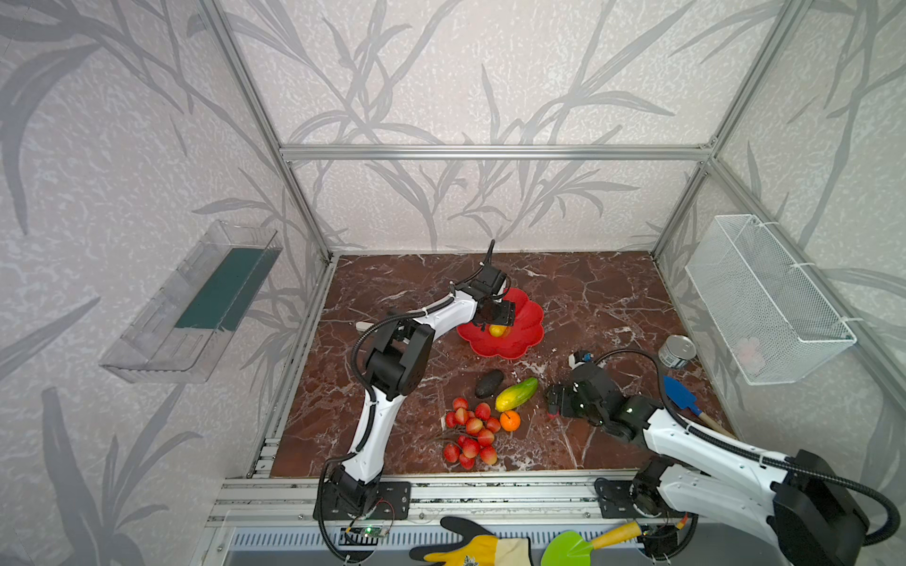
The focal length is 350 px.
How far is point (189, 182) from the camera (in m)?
0.688
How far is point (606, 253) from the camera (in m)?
1.254
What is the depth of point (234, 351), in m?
0.821
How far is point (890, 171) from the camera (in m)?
0.580
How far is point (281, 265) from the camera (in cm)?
101.5
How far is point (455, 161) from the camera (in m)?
1.012
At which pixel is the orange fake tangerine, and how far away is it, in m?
(510, 421), 0.839 m
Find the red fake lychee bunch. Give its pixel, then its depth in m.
(477, 430), 0.791 m
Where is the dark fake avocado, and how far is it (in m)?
(490, 383), 0.879 m
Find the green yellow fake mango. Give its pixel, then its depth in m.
(507, 400), 0.858 m
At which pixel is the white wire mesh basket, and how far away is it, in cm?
(766, 329), 79.2 cm
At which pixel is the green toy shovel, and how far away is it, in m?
(566, 547), 0.702 m
